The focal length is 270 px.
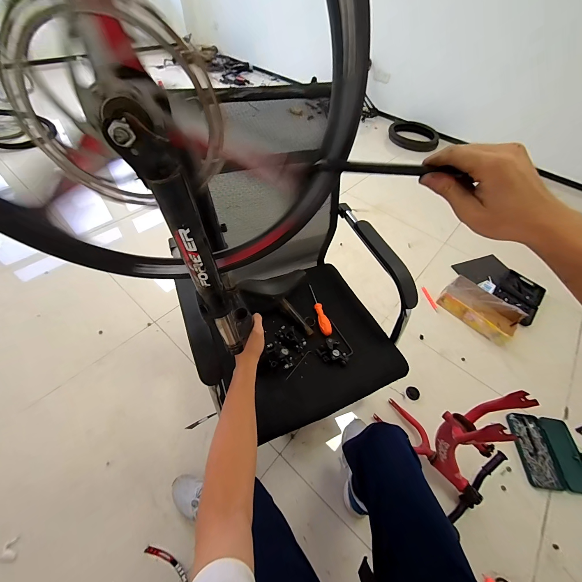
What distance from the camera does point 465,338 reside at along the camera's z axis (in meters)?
1.30

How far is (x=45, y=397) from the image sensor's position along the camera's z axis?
103.6 centimetres

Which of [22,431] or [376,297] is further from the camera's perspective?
[376,297]

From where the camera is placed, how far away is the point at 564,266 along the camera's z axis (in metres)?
0.26

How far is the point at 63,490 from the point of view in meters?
0.86

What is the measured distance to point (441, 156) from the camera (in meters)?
0.26

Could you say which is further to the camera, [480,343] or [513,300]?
[513,300]

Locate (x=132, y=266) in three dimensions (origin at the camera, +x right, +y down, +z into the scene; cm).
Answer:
(-21.7, -3.3, 36.7)

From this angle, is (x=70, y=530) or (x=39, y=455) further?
(x=39, y=455)

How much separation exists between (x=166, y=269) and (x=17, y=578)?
1.05 meters

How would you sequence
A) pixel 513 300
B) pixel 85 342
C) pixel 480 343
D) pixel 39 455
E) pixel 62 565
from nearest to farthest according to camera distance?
pixel 62 565 → pixel 39 455 → pixel 85 342 → pixel 480 343 → pixel 513 300

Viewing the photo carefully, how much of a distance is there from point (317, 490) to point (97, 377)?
0.95m

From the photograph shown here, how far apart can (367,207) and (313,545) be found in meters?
1.84

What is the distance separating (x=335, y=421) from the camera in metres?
1.04

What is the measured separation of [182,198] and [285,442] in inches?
38.67

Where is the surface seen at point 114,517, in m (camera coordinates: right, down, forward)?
(-0.532, 0.684, 0.809)

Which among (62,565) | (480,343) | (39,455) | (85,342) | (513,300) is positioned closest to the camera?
(62,565)

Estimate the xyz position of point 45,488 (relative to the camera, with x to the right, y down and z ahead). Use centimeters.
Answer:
(-78.8, 63.3, 86.0)

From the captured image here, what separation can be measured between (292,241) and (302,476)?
806mm

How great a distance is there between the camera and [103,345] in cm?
117.5

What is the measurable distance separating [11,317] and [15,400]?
389 mm

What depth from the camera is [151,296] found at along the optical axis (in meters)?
1.30

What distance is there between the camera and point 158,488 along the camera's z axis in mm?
866
